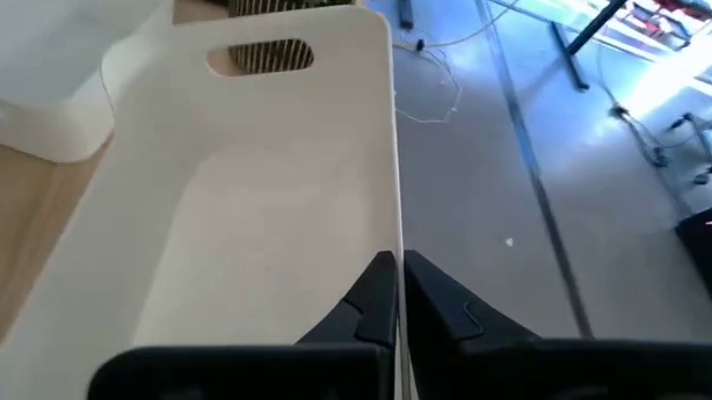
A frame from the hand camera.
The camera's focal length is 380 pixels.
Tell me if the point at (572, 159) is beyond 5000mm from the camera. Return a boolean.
False
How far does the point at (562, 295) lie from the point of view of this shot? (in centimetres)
160.0cm
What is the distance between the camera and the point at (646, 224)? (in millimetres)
2123mm
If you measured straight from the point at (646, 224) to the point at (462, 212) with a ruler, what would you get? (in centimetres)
132.9cm
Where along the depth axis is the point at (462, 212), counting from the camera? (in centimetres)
161.4cm
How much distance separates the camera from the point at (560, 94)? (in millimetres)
2488mm
